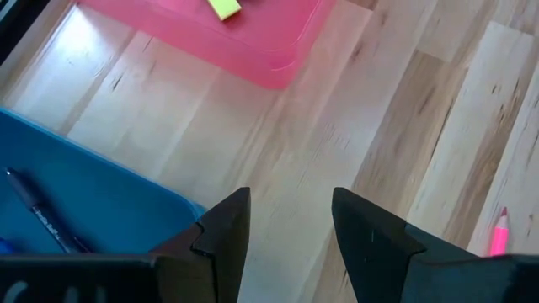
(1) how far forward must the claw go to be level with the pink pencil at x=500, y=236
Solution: Around 0.060 meters forward.
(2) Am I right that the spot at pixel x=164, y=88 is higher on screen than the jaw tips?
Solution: Yes.
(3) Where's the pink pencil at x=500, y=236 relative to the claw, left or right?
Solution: I'd say right.
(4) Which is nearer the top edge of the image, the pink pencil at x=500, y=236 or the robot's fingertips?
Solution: The robot's fingertips are closer to the top edge than the pink pencil at x=500, y=236.
